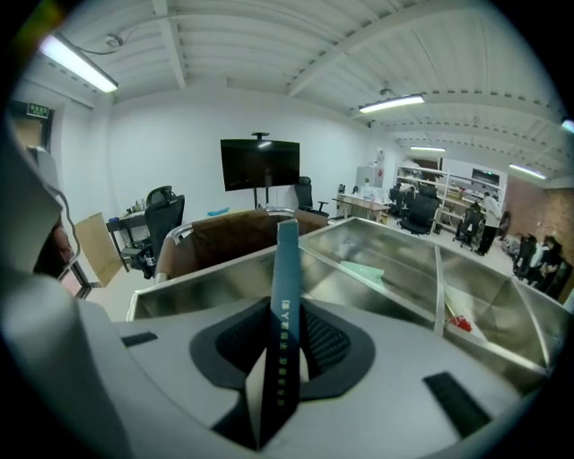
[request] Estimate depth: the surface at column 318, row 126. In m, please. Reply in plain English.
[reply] From where the picture was taken, the surface at column 318, row 126 is about 2.562 metres away.
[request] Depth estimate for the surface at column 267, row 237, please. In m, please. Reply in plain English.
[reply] The camera is separated from the surface at column 267, row 237 by 0.562 metres.
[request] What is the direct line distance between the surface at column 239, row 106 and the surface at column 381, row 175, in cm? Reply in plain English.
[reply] The real-world distance between the surface at column 239, row 106 and the surface at column 381, row 175 is approximately 374.9 centimetres.
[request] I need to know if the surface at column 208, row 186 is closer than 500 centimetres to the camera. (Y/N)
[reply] Y
